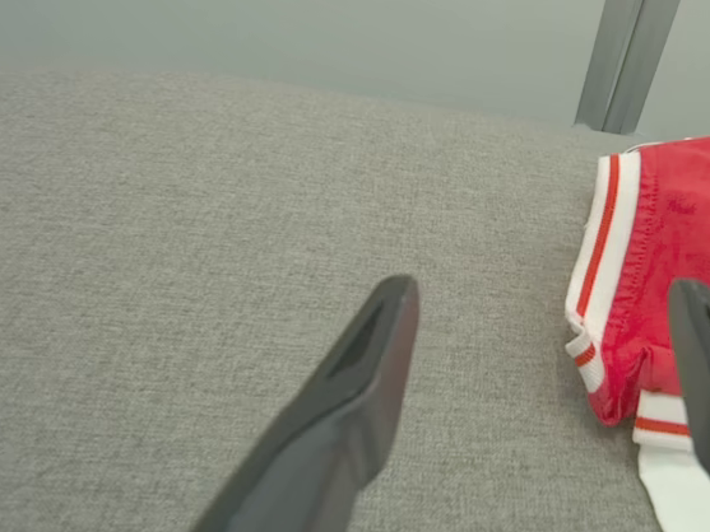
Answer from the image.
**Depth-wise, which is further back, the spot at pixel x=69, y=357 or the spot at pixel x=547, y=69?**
the spot at pixel x=547, y=69

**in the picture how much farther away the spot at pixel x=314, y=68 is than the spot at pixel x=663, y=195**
roughly 49.6 cm

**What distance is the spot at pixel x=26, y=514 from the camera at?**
roughly 17.4 cm

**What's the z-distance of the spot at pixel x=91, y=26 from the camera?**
roughly 70.4 cm

